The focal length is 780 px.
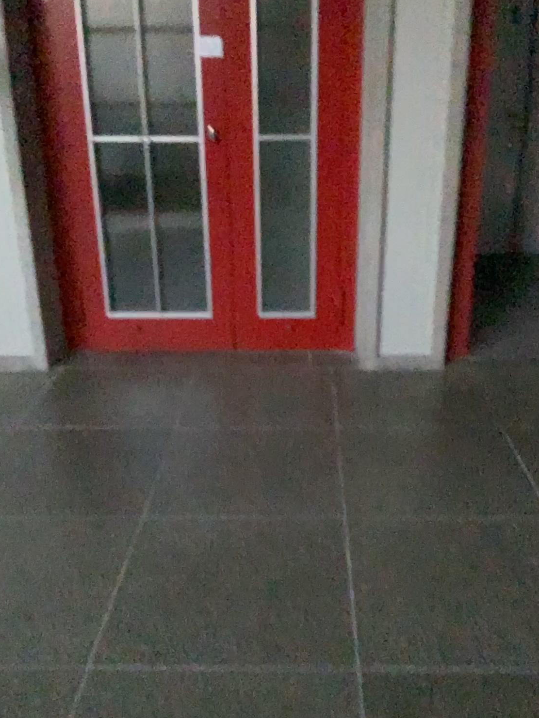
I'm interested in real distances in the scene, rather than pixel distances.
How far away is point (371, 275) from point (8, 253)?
1736 mm

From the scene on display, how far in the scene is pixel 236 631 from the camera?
2030 mm

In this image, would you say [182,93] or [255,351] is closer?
[182,93]

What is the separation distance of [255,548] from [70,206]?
2218 millimetres

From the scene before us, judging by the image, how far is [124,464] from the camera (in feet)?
9.50

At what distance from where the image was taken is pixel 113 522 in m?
2.53

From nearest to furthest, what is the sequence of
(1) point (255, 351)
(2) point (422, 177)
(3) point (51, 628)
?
1. (3) point (51, 628)
2. (2) point (422, 177)
3. (1) point (255, 351)

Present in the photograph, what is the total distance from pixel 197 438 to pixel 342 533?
0.86 meters

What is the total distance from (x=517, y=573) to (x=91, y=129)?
2775mm

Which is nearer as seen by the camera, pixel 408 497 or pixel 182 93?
pixel 408 497

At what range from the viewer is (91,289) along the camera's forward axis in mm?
4012

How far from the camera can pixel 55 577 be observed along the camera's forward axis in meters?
2.26

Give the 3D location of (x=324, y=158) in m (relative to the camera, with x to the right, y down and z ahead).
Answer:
(0.26, -0.95, 3.70)

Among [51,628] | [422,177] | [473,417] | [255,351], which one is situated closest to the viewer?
[51,628]

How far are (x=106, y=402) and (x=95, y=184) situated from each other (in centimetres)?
112

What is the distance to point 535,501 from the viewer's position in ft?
8.55

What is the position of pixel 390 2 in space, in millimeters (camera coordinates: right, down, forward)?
(505, -1493, 3260)

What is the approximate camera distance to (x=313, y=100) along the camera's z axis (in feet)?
11.9

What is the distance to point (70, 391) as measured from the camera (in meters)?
3.56

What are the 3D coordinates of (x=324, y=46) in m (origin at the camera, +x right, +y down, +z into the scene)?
(0.25, -1.42, 3.53)

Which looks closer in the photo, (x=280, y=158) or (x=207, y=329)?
(x=280, y=158)

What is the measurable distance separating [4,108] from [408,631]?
111 inches

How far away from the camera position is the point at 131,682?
1.86m
